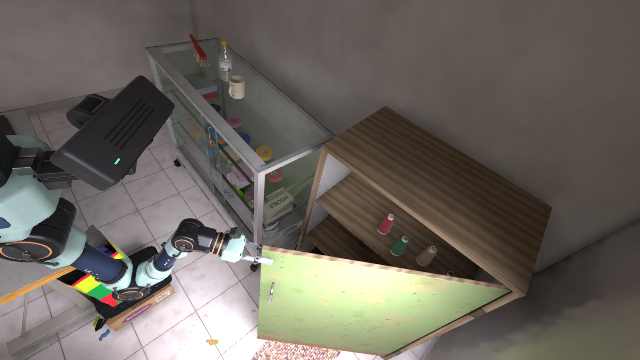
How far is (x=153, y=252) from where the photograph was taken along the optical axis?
5.325ft

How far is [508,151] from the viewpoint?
3.882ft

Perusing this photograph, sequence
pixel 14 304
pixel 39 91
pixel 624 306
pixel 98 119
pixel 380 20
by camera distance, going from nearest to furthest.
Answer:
pixel 98 119 < pixel 624 306 < pixel 380 20 < pixel 14 304 < pixel 39 91

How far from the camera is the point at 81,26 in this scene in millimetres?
2299

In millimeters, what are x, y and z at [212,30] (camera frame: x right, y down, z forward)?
(-1049, -1459, 2672)

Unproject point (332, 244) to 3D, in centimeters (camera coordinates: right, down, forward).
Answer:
(7.4, 38.4, 162.9)

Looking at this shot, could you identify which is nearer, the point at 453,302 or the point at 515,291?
the point at 515,291

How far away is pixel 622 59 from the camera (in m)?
0.842

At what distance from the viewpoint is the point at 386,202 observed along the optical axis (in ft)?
4.779

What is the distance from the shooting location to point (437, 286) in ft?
2.839

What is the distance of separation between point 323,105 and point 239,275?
4.288 feet

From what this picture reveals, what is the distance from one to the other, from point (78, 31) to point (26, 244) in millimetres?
2669

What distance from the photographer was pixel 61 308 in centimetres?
155.3

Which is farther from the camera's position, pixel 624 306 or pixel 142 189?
pixel 142 189

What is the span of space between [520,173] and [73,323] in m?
2.404

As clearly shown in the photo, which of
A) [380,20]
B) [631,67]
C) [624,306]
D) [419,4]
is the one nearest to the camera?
[624,306]

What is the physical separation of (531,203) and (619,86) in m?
0.464

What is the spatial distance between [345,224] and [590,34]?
43.09 inches

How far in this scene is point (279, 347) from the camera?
1617mm

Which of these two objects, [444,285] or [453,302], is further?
[453,302]

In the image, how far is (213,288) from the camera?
1.770 metres

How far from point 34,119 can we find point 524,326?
3730 millimetres

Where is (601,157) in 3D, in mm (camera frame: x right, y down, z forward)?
(998, -80, 971)
